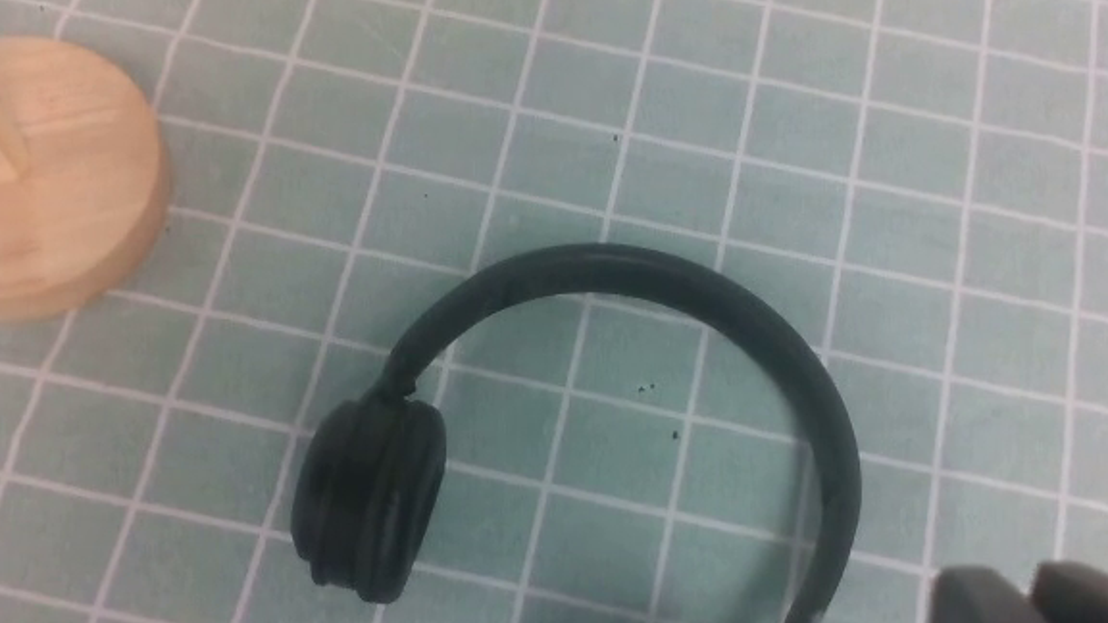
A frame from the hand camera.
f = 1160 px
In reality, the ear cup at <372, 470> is 5 centimetres wide.
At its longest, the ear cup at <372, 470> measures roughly 7 centimetres.
